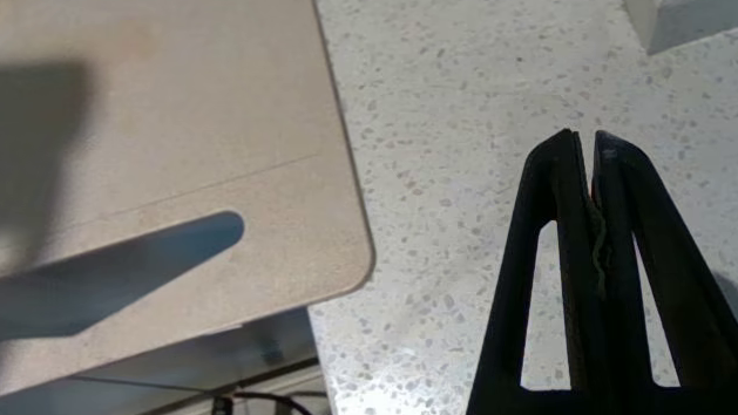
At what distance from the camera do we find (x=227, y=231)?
342 mm

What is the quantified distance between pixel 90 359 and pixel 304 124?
5.11 inches

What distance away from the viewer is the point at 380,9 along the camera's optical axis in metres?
0.36

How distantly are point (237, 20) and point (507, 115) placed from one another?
139 millimetres

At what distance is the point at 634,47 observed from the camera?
330mm

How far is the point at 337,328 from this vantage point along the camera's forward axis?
0.32m

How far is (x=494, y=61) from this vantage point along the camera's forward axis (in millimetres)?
342

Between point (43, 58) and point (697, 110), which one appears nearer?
point (697, 110)

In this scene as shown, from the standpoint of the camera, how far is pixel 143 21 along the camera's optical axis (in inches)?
15.21

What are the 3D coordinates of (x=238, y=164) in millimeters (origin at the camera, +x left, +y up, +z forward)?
(56, 19, 349)

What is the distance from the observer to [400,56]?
353mm

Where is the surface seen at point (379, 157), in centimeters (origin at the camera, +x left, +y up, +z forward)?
(-0.5, 2.2, 33.9)

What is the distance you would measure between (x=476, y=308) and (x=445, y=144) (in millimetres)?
75

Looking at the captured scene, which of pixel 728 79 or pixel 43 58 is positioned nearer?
pixel 728 79

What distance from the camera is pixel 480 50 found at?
13.59 inches

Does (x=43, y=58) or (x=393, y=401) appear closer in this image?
(x=393, y=401)

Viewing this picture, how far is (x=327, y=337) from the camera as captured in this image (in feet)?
1.05

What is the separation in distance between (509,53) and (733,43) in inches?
4.08

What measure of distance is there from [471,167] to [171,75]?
14.7 cm

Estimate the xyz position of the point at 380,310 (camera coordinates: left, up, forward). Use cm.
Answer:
(-0.6, -4.2, 31.8)

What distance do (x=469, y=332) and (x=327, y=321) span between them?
59 mm
